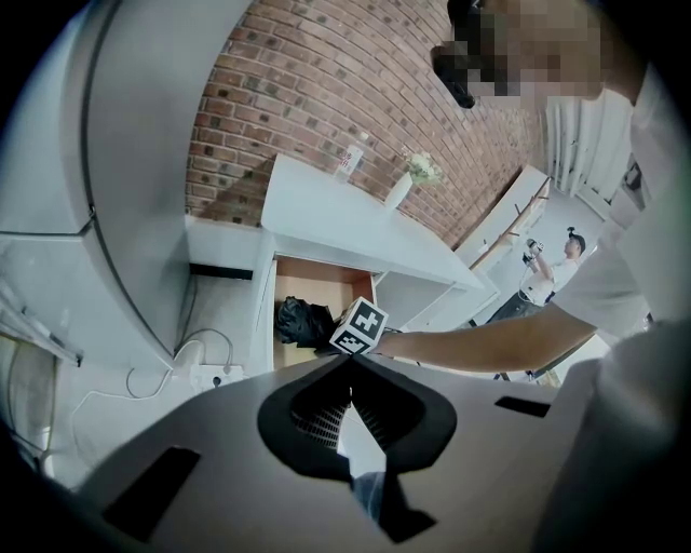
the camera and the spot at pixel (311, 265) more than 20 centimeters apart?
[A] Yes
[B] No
A
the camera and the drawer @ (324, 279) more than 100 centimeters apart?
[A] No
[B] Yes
A
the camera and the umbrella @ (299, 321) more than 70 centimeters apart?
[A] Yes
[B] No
B
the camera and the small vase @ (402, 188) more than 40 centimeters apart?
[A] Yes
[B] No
A
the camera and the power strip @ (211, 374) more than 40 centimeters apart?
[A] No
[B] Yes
B
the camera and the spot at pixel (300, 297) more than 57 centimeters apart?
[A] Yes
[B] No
B
